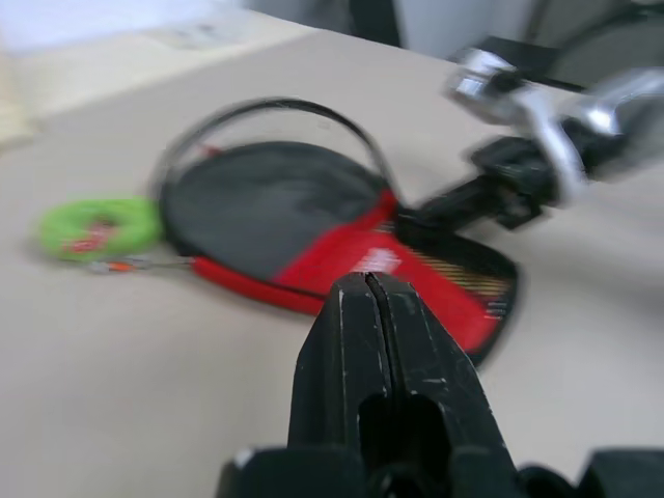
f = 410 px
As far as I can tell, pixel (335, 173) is 35 cm from the camera.
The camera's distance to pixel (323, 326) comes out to 7 cm.
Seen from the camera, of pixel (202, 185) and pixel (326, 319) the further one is pixel (202, 185).
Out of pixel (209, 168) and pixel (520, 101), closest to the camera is pixel (520, 101).
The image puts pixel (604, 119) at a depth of 25 cm.
